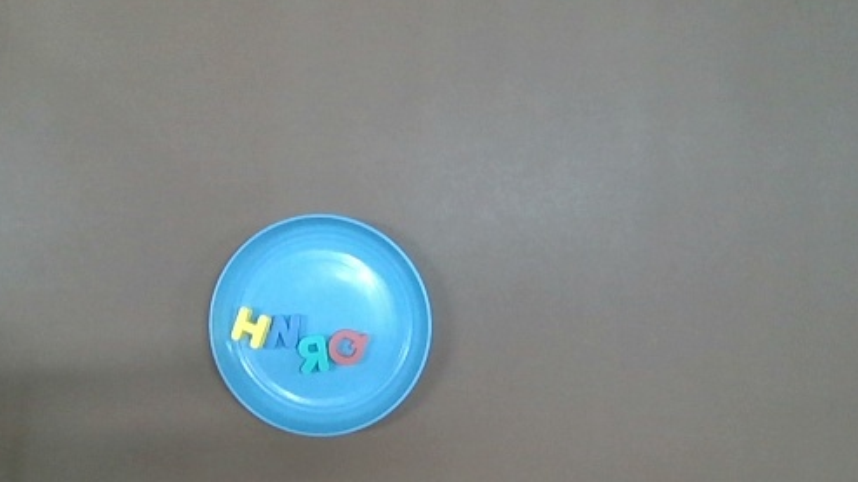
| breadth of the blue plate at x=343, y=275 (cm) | 20 |
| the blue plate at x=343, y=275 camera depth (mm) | 614 |
